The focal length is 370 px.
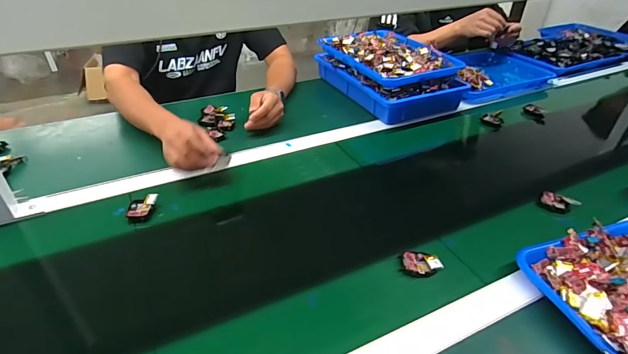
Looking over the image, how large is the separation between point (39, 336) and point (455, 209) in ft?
5.148

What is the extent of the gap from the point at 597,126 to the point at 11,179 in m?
2.078

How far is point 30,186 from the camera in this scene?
0.686 metres

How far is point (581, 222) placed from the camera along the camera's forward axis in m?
0.619

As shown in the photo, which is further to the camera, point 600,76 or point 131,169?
point 600,76

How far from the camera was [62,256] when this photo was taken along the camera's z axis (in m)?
0.713

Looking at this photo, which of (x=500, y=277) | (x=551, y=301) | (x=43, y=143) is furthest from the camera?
(x=43, y=143)

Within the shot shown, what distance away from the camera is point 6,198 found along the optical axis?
54.8 cm

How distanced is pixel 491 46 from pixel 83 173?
1.156 meters

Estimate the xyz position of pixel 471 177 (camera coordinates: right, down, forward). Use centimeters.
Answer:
(67.7, -0.5, 161.6)

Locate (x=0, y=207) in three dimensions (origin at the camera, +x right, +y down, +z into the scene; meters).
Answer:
(-0.473, 0.045, 0.538)

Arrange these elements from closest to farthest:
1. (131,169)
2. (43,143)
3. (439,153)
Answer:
(43,143) < (131,169) < (439,153)

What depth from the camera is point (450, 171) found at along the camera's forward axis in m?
1.663

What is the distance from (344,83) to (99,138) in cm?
59.0

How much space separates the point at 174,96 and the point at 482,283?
94.0 cm

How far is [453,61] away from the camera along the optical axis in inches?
35.03

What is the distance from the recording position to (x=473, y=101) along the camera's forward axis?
963mm

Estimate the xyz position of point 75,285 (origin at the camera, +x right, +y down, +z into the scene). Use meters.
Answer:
(-0.490, 0.219, 0.744)

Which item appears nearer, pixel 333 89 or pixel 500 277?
pixel 500 277

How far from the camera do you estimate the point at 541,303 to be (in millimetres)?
472

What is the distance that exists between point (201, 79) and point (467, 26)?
80.8cm

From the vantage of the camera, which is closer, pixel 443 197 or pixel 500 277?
pixel 500 277

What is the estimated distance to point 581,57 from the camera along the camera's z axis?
1161 mm
